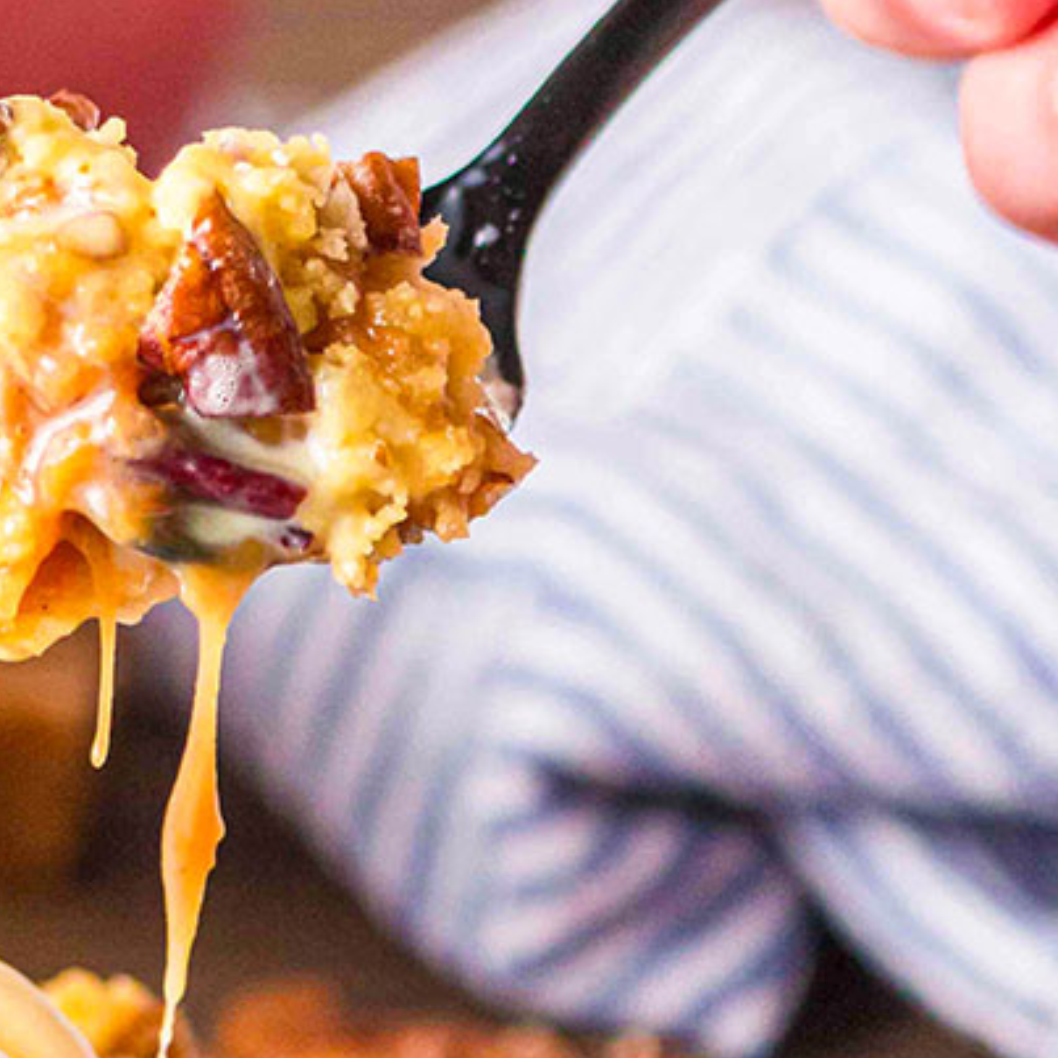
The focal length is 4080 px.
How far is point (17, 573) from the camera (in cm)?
31.8
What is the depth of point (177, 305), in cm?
30.9
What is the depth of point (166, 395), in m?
0.32
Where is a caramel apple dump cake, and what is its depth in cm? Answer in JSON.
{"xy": [161, 395], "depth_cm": 31.7}
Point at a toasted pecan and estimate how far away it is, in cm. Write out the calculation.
Position in the image: (227, 326)
Endpoints: (195, 216), (255, 418)
Apparent size = √((255 − 195)² + (418 − 216)²) = 211 px
Real size ≈ 1.6 cm
Depth = focal length × real size ÷ apparent size = 4080 × 1.6 ÷ 211 = 30.9 cm
